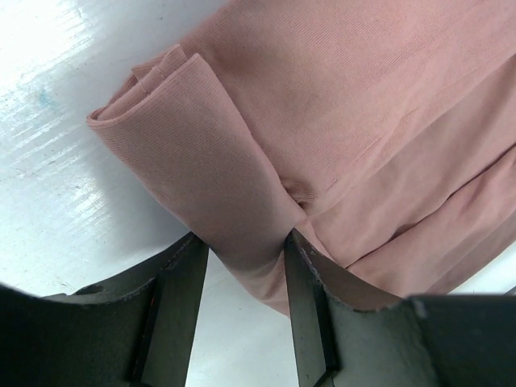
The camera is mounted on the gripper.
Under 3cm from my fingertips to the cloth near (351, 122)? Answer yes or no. No.
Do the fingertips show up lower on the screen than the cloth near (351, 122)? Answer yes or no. Yes.
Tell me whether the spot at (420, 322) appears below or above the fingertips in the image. Below.
